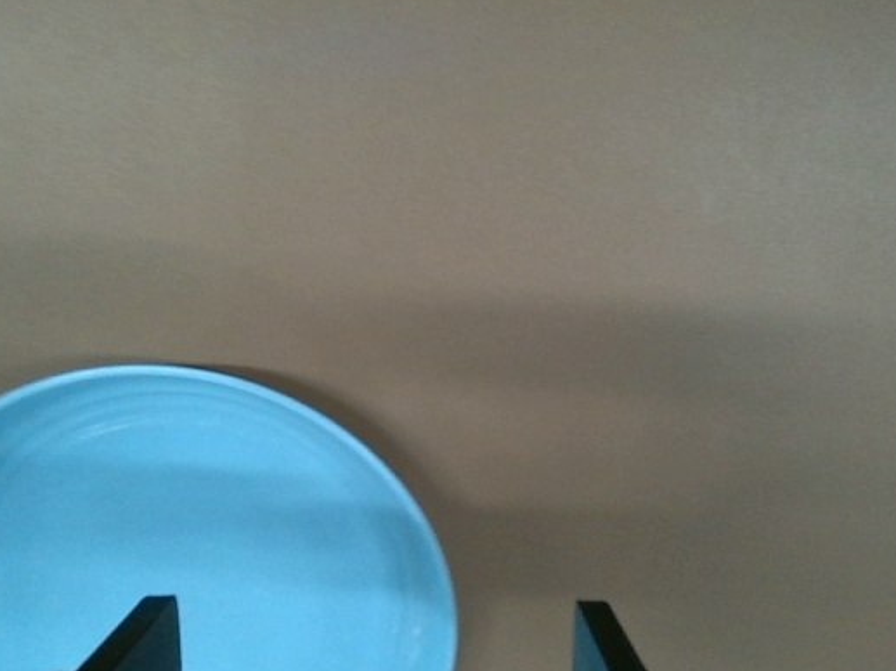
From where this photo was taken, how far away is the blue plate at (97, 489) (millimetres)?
235 mm
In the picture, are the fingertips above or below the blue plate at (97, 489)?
below
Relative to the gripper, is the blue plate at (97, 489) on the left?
yes
